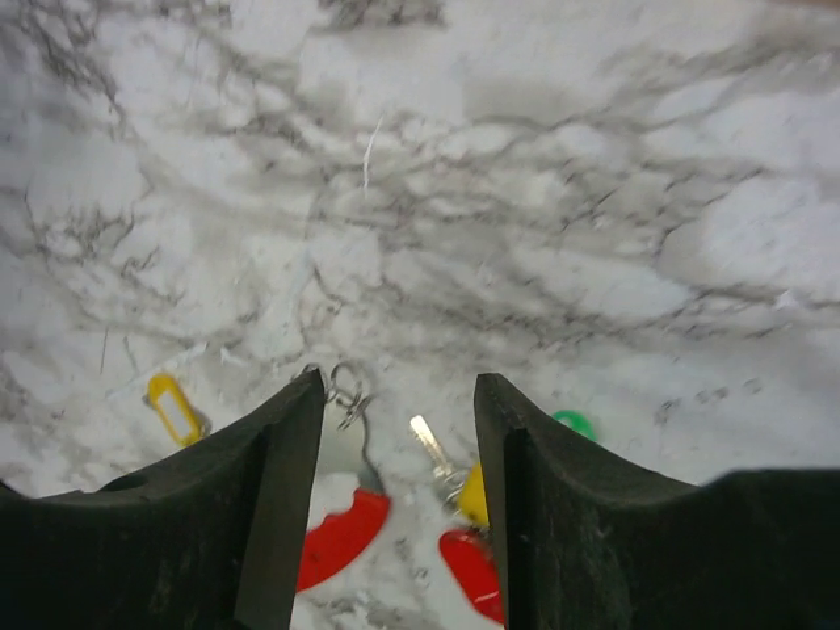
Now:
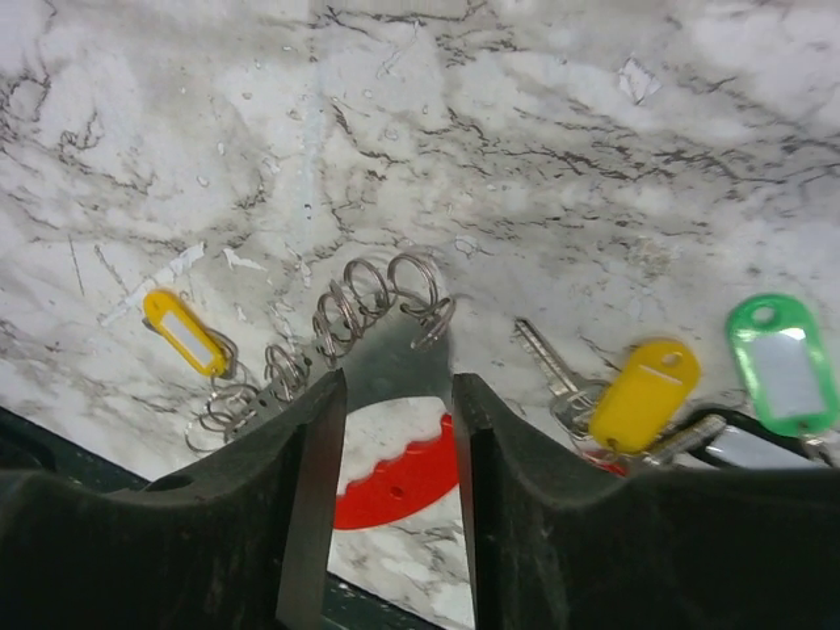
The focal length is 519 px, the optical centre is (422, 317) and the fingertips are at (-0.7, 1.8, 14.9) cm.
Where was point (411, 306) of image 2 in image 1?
[344, 401]
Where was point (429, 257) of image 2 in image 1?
[360, 368]
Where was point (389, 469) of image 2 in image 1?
[310, 537]
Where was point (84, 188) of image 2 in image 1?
[132, 295]
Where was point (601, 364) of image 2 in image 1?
[467, 453]
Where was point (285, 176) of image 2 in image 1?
[275, 304]
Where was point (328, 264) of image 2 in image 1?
[292, 366]
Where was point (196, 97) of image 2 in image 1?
[228, 248]
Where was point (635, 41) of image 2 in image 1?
[485, 253]
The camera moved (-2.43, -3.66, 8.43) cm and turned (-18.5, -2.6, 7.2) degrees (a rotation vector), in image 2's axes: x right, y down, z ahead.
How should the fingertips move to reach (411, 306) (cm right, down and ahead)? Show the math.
In image 1: (344, 401)
Lens distortion: small
Without the rotation = (344, 401) rotated by (18.5, 2.6, -7.2) degrees = (369, 240)
Disparity in y = 240 - 306 = -66 px
Pixels from centre = 240 - 317 = -77 px
Depth = (focal length · move down - pixels from centre · move ahead) / disparity = (519 · (-3.66) - (-77) · 8.43) / (-66) = (-1899.54 - (-649.11)) / (-66) = -1250.43 / (-66) = 18.9 cm
Right of the camera = (x - centre x) · depth / focal length = (411 - 422) · 18.9 / 519 = -0.4 cm
Down from the camera = (y - centre y) · depth / focal length = (306 - 317) · 18.9 / 519 = -0.4 cm
From the fingertips = (right, down, depth) - fingertips = (-0.4, -0.4, 18.9) - (-0.7, 1.8, 14.9) = (0.3, -2.2, 4.0) cm
Between the fingers? no
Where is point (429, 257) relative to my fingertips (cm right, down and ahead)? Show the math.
In image 1: (360, 368)
Lens distortion: small
Without the rotation = (360, 368) rotated by (18.5, 2.6, -7.2) degrees = (379, 205)
Disparity in y = 205 - 257 = -52 px
Pixels from centre = 205 - 317 = -112 px
Depth = (focal length · move down - pixels from centre · move ahead) / disparity = (519 · (-3.66) - (-112) · 8.43) / (-52) = (-1899.54 - (-944.16)) / (-52) = -955.38 / (-52) = 18.4 cm
Right of the camera = (x - centre x) · depth / focal length = (429 - 422) · 18.4 / 519 = 0.2 cm
Down from the camera = (y - centre y) · depth / focal length = (257 - 317) · 18.4 / 519 = -2.1 cm
From the fingertips = (right, down, depth) - fingertips = (0.2, -2.1, 18.4) - (-0.7, 1.8, 14.9) = (0.9, -3.9, 3.5) cm
Between the fingers? no
